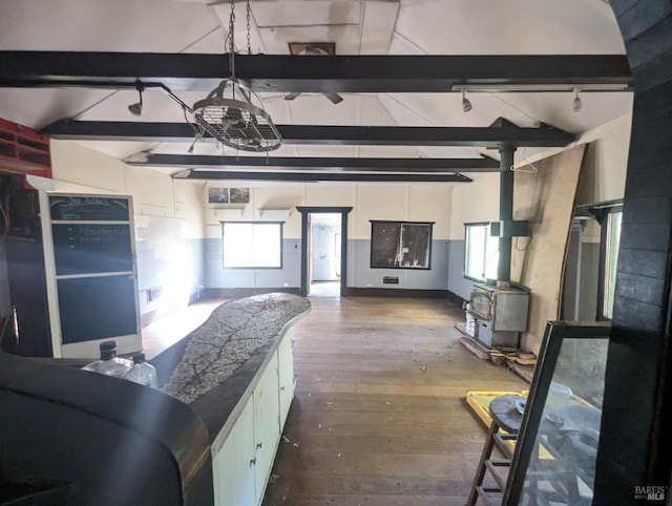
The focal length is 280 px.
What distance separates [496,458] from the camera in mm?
2066

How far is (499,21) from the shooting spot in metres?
2.03

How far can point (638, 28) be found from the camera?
2.43 ft

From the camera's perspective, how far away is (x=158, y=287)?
5008 mm

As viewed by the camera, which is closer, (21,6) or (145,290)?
(21,6)

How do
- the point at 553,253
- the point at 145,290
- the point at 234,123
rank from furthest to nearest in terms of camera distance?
1. the point at 145,290
2. the point at 553,253
3. the point at 234,123

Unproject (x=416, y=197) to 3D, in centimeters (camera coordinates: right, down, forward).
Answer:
(189, -130, 670)

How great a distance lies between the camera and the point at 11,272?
114 inches

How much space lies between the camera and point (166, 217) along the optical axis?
17.2ft

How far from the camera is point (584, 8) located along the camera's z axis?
1747 millimetres

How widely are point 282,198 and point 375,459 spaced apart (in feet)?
18.6

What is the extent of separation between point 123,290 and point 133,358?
3.01 m

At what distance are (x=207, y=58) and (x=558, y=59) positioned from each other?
2305 millimetres

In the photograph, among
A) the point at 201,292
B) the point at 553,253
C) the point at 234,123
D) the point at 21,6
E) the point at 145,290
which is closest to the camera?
the point at 234,123

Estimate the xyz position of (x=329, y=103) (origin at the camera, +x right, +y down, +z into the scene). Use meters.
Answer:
(-0.09, -2.01, 3.83)

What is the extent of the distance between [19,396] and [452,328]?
5.00 metres

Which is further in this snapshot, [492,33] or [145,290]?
[145,290]

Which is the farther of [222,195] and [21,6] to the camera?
[222,195]

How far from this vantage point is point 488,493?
5.61 feet

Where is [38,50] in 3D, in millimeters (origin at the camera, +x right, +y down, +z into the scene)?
(-2123, -1442, 2027)

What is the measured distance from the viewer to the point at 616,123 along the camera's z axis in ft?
8.23

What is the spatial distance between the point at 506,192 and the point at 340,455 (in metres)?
3.45

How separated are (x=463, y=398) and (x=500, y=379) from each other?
2.22 ft
